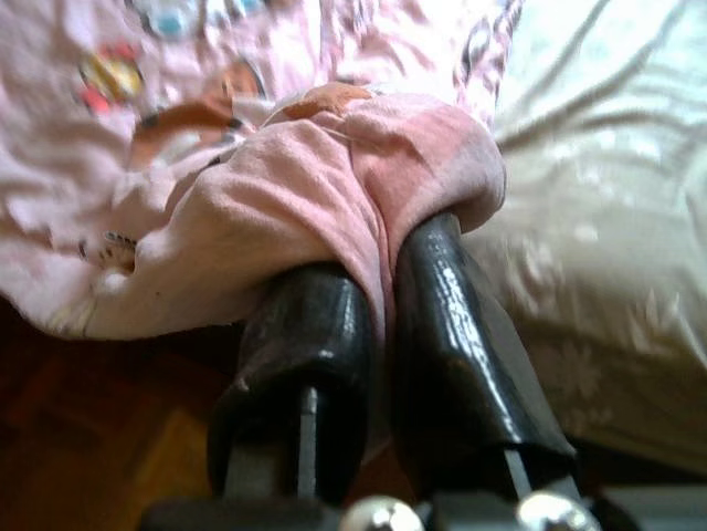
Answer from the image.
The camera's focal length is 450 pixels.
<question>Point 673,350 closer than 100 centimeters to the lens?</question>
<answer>yes</answer>
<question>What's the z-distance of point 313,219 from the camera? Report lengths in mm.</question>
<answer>66</answer>
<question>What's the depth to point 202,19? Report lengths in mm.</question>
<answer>507</answer>
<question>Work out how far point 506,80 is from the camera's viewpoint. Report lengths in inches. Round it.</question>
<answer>24</answer>
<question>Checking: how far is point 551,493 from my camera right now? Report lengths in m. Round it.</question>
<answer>0.06</answer>
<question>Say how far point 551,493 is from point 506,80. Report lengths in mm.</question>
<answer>645</answer>
